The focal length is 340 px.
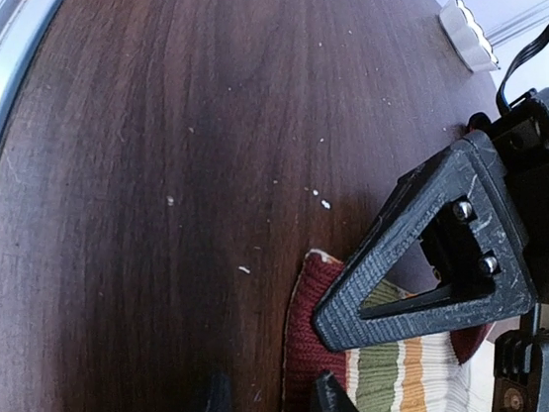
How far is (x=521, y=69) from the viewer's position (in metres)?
0.57

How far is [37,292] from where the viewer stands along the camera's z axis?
0.235 ft

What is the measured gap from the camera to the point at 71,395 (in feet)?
0.23

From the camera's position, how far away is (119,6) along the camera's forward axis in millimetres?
109

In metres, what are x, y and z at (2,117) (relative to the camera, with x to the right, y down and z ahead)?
(-0.081, -0.027, 0.075)

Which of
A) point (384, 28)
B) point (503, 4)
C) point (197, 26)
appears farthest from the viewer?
point (503, 4)

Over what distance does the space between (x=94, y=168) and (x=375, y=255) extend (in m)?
0.09

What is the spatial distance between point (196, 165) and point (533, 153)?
11.5 cm

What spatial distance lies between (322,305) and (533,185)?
8.2 centimetres

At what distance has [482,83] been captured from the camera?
0.48 m

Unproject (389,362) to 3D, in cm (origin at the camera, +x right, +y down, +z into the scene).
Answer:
(5.3, 7.2, 13.7)

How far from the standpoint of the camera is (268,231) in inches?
4.86

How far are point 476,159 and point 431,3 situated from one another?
1.709 feet

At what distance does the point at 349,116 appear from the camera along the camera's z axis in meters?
0.18

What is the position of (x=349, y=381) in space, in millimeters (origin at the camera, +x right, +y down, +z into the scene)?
(30, 69, 118)

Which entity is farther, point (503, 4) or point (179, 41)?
point (503, 4)

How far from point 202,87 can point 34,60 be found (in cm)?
6.5

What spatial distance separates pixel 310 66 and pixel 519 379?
0.19 m

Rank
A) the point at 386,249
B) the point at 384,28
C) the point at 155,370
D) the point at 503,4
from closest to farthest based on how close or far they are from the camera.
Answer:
the point at 155,370 < the point at 386,249 < the point at 384,28 < the point at 503,4

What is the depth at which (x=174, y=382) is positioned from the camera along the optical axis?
0.09 m

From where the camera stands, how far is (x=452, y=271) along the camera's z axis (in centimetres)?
12.3

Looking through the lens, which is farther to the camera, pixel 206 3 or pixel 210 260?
pixel 206 3

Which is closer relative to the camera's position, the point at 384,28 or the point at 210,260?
the point at 210,260
